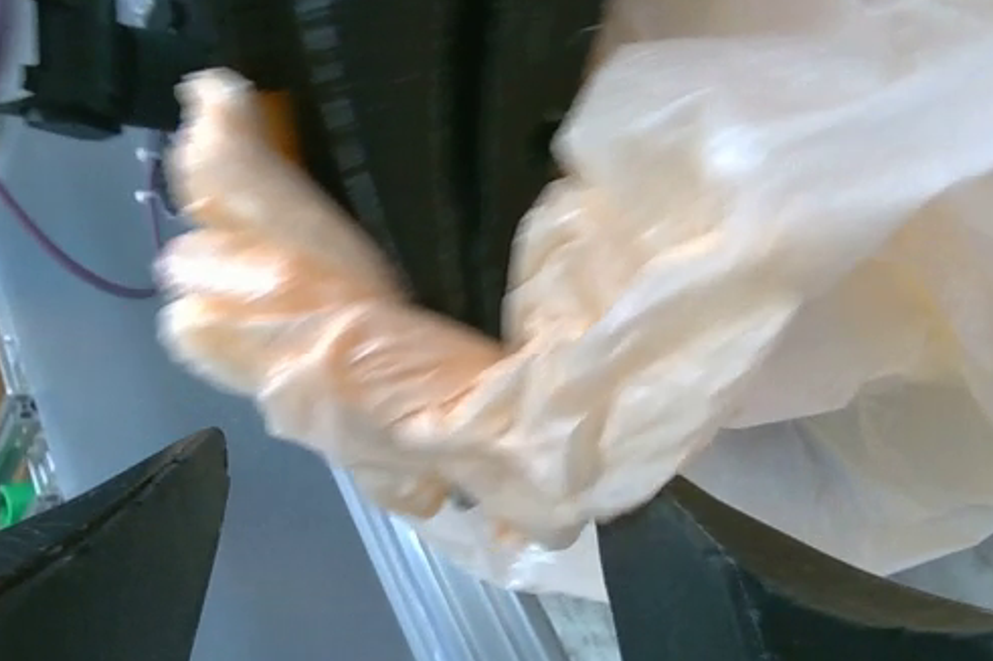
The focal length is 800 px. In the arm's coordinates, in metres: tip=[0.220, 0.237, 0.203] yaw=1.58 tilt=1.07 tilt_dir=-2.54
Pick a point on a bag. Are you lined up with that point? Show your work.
Bag: at (379, 374)
Going straight down, the gripper lands at: (805, 378)
Offset right in the image ~ 0.012 m, after correcting for the viewing angle (in raw pixels, the point is left of the landing spot)
Offset up in the image ~ 0.016 m
Image right, in the arm's axes = (cos(yaw), sin(yaw)) = (cos(1.58), sin(1.58)) = (-0.009, 1.000)
Image up, in the arm's axes = (-sin(yaw), cos(yaw)) = (-1.000, -0.009)
Move = offset right * image right + offset up * image up = 0.012 * (-0.009, 1.000) + 0.016 * (-1.000, -0.009) = (-0.016, 0.012) m
New position = tip + move = (0.220, 0.237) + (-0.016, 0.012) = (0.204, 0.249) m
Length of the move = sqrt((-0.016)**2 + 0.012**2) = 0.02000 m
Lined up (within 0.02 m)? 0.02000 >= 0.02, so no
